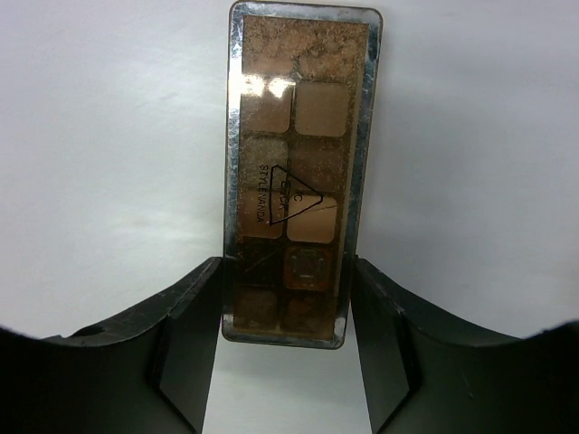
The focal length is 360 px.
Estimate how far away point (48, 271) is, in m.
0.162
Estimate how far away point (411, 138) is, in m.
0.141
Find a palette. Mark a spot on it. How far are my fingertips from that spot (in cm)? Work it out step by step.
Where the fingertips would meet: pixel (286, 265), depth: about 14.9 cm
Palette: pixel (304, 61), depth: about 12.1 cm
Ahead = object depth - fingertip depth = 12.1 - 14.9 = -2.8 cm
Right of the fingertips: about 0.6 cm
Down from the fingertips: about -7.3 cm
Straight-line distance = sqrt(ahead^2 + right^2 + down^2) = sqrt((-2.8)^2 + 0.6^2 + (-7.3)^2) = 7.8 cm
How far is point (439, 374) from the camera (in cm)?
5.9
